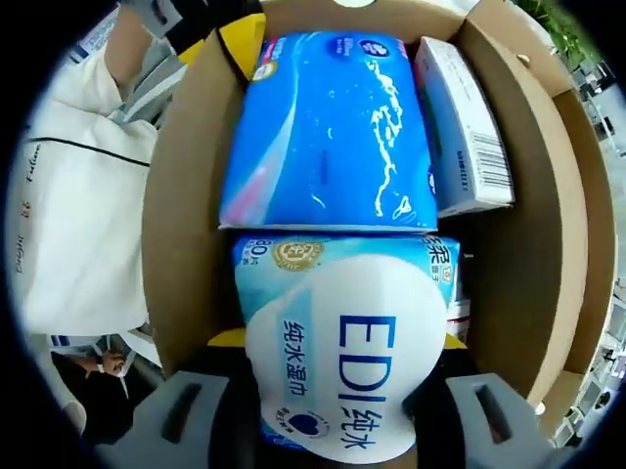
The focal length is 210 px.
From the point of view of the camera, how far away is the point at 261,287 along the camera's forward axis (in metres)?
0.073

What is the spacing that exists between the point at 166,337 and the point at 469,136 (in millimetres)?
150

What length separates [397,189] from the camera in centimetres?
7.6

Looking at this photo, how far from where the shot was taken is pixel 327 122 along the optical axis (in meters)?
0.076

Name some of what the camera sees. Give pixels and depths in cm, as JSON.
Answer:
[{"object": "carton", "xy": [466, 126], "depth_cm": 6.9}, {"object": "wet-wipe pack", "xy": [352, 371], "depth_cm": 5.7}, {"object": "box", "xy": [186, 226], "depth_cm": 7.0}, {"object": "tissue pack", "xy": [328, 126], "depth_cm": 7.6}]

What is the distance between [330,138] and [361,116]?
18mm

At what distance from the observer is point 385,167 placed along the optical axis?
0.076 metres

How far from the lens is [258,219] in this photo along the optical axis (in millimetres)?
76

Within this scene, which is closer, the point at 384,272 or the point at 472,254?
the point at 384,272

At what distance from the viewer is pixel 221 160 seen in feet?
0.297

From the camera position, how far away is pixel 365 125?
7.6cm

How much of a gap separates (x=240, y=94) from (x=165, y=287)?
11.5cm

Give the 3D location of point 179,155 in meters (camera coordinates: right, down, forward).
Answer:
(-0.061, -0.033, 0.062)

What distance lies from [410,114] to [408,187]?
0.038 m

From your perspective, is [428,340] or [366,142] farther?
[366,142]

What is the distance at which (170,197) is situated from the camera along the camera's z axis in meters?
0.060

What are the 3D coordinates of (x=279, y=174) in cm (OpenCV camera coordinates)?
(-2.0, -2.5, 7.6)

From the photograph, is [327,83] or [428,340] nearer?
[428,340]
